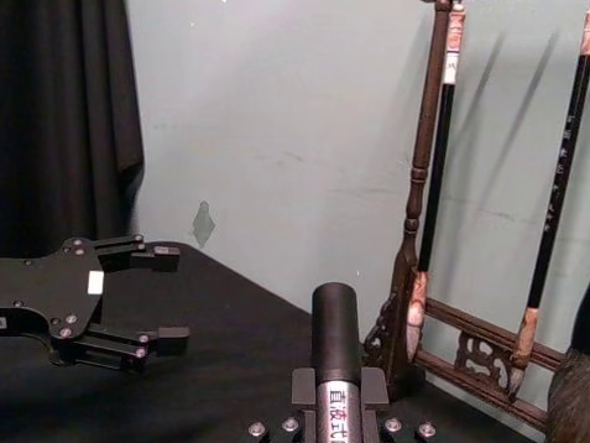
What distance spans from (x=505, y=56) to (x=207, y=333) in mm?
388

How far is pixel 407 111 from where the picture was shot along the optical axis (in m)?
0.446

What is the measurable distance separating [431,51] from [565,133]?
0.367ft

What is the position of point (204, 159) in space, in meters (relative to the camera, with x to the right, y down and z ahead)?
(-0.136, -0.095, 0.748)

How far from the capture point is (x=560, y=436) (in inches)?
10.96

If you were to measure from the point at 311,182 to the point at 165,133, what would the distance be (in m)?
0.383

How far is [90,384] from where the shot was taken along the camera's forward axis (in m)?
0.425

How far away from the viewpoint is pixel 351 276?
0.527 meters

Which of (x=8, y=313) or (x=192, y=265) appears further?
(x=192, y=265)

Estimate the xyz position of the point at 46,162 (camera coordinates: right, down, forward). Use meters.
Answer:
(-0.441, -0.104, 0.880)

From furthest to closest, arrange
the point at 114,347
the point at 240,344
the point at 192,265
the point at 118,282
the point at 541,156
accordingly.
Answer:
the point at 192,265 → the point at 118,282 → the point at 240,344 → the point at 541,156 → the point at 114,347

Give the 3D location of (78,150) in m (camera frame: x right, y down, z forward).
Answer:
(-0.383, -0.126, 0.878)

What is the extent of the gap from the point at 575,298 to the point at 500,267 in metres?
0.061

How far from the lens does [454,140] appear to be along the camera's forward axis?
0.410 m

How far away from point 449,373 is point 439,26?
0.251m

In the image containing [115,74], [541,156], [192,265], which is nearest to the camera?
[541,156]

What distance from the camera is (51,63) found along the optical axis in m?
0.832

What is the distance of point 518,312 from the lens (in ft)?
1.247

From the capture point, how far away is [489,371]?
1.150 ft

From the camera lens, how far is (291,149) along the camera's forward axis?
1.918 ft

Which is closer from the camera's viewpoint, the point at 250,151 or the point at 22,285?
the point at 22,285

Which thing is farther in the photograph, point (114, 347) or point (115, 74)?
point (115, 74)

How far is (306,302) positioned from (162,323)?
0.549 ft
